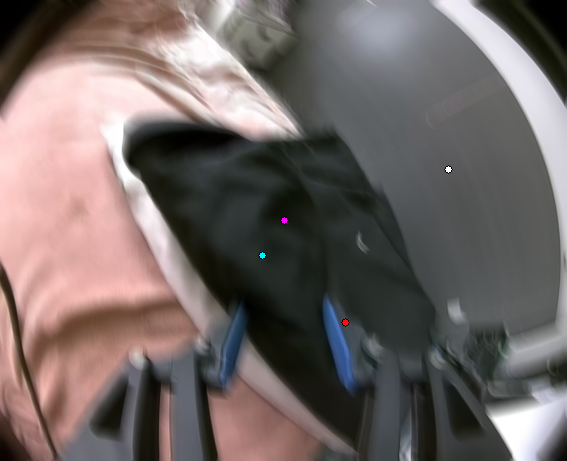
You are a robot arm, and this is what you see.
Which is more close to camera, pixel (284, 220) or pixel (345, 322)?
pixel (345, 322)
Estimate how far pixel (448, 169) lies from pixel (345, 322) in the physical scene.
106.1 cm
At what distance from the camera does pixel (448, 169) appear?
76.3 cm
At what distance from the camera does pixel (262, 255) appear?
10.9 cm
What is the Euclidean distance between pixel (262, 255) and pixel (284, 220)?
2.7 cm
